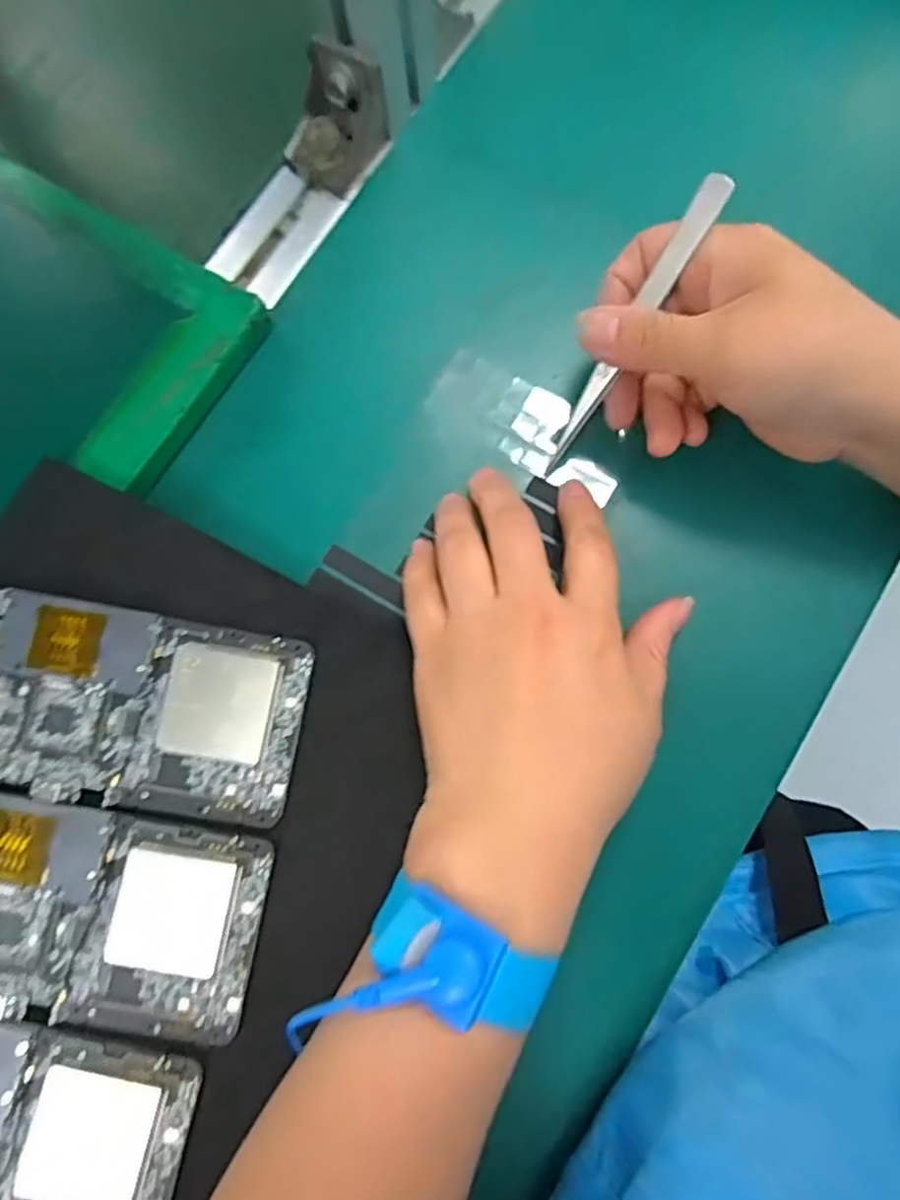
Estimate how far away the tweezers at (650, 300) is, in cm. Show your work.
Edge pixels: (725, 174), (544, 476)
Actual size parallel to the image plane ≈ 13.8 cm
Size in the image = √((725 - 544)² + (476 - 174)²) = 352 px
Focal length ≈ 680 px
Depth = focal length · actual size / size in the image = 680 · 13.8 / 352 = 26.7 cm
